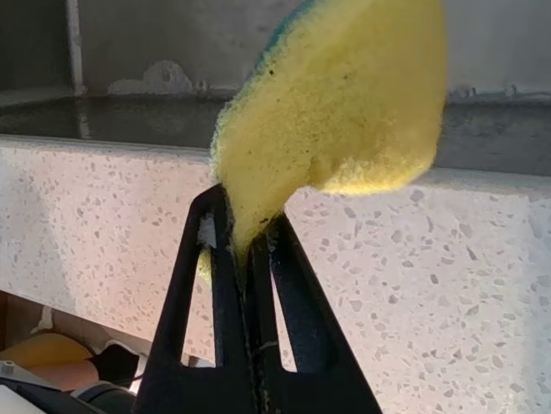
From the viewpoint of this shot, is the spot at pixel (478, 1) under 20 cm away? no
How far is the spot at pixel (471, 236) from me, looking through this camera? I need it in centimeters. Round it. Its depth is about 20 cm.
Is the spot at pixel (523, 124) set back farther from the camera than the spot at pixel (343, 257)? yes
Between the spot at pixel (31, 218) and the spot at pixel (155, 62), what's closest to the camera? The spot at pixel (31, 218) is nearer the lens.
